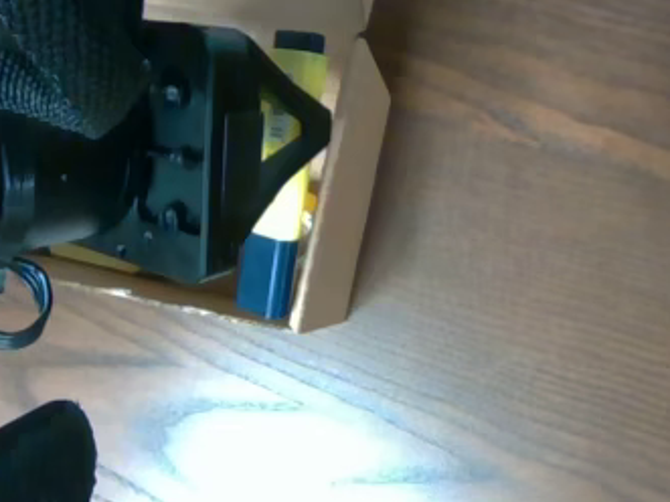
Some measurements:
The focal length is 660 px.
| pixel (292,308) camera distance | 11.3 inches |
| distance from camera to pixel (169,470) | 15.7 inches |
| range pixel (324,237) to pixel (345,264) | 2.2 inches |
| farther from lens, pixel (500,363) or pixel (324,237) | pixel (500,363) |
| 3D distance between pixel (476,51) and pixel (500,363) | 7.1 inches |
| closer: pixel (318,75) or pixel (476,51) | pixel (318,75) |
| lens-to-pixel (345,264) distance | 13.7 inches |
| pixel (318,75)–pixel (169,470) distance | 10.0 inches |
